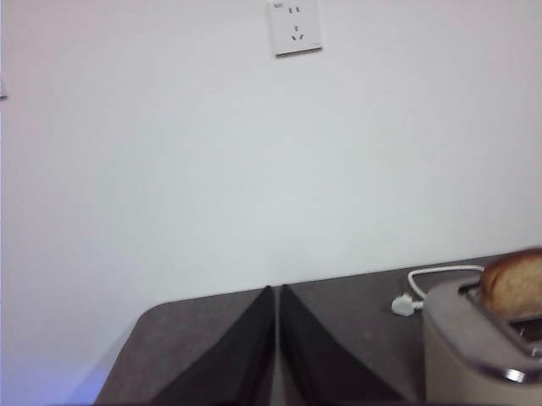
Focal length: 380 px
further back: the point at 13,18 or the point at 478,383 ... point at 13,18
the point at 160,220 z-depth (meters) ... 0.776
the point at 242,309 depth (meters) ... 0.770
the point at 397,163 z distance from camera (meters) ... 0.774
